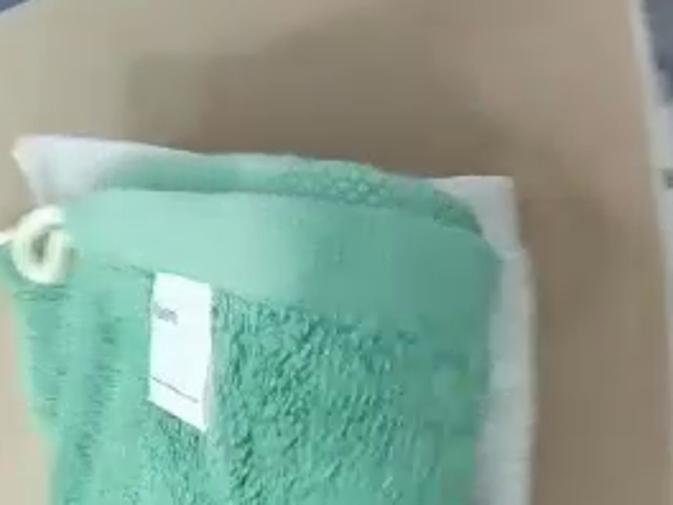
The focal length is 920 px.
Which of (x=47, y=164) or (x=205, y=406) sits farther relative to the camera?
(x=47, y=164)

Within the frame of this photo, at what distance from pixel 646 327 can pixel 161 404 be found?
5.09 inches

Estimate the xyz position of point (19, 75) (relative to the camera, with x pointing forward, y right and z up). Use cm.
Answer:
(33.0, -11.7, 7.0)

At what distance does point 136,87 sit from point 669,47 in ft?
2.92

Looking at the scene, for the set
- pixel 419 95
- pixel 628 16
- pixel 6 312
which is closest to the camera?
pixel 628 16

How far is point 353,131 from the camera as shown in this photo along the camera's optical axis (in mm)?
271

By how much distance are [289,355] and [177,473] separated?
0.04 m

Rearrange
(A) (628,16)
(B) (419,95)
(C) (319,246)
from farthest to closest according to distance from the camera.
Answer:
(B) (419,95)
(A) (628,16)
(C) (319,246)

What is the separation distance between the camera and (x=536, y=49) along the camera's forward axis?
0.794ft

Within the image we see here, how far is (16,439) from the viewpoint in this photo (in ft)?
1.20

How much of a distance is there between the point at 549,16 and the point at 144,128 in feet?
0.46

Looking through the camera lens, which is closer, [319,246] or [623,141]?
[319,246]

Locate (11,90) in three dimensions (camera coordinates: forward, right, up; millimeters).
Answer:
(333, -121, 65)

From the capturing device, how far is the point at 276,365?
0.20 m

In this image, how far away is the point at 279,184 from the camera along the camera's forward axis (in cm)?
21.4

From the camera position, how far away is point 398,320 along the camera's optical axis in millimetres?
191

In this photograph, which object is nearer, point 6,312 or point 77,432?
point 77,432

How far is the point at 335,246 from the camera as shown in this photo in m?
0.19

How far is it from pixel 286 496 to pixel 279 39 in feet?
0.47

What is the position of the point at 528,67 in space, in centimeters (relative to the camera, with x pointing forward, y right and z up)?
(24.4, 5.2, 5.1)

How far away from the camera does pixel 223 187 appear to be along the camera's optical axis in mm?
225

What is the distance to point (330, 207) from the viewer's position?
0.651 ft

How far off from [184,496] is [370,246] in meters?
0.07
